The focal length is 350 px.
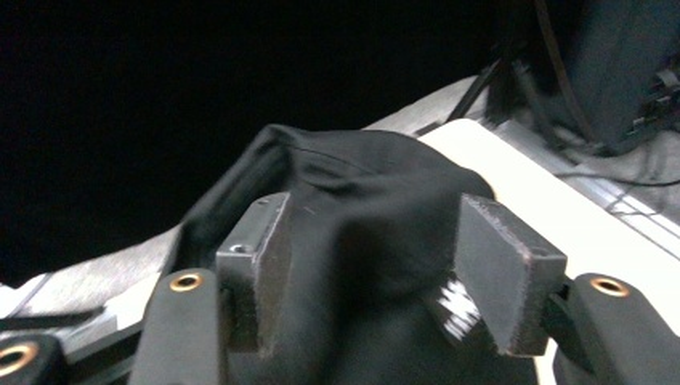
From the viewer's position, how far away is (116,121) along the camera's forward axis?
0.904 metres

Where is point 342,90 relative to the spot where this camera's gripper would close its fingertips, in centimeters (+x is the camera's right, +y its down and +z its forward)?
(0.4, -35.1, 104.8)

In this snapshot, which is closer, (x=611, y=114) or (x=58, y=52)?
(x=58, y=52)

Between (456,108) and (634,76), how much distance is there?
0.574 m

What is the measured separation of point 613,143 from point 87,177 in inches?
70.13

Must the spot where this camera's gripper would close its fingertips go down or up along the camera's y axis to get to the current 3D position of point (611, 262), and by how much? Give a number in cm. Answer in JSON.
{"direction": "down", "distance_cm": 7.1}

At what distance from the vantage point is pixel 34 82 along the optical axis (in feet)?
2.564

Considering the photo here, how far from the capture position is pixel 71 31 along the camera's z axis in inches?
29.80

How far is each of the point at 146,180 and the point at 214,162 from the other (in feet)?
0.658

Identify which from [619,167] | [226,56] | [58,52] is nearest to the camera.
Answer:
[58,52]

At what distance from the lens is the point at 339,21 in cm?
101.9

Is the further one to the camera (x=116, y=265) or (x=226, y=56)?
(x=116, y=265)

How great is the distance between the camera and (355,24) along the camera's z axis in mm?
1047

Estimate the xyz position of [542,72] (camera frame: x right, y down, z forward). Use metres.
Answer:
(0.820, -0.484, 1.387)

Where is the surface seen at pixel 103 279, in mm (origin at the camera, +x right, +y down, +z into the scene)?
(-848, 312, 1246)

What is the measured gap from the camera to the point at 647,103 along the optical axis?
4.047ft

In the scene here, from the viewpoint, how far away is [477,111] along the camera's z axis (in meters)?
1.544

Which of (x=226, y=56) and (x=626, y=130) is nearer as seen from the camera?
(x=226, y=56)

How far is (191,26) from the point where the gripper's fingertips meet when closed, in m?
0.929

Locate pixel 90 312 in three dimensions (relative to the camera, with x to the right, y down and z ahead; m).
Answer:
(-0.835, 0.399, 1.163)

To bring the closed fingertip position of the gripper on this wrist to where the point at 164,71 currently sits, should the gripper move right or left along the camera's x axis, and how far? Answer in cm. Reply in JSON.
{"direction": "left", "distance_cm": 45.4}

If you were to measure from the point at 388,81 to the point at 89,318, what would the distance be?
1.296 metres

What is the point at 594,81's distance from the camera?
1.254 m

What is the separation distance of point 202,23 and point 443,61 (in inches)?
33.68

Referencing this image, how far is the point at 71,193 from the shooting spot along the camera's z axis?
3.177ft

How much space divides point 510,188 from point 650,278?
17.9cm

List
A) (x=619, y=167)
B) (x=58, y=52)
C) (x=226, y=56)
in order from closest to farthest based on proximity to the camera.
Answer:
1. (x=58, y=52)
2. (x=226, y=56)
3. (x=619, y=167)
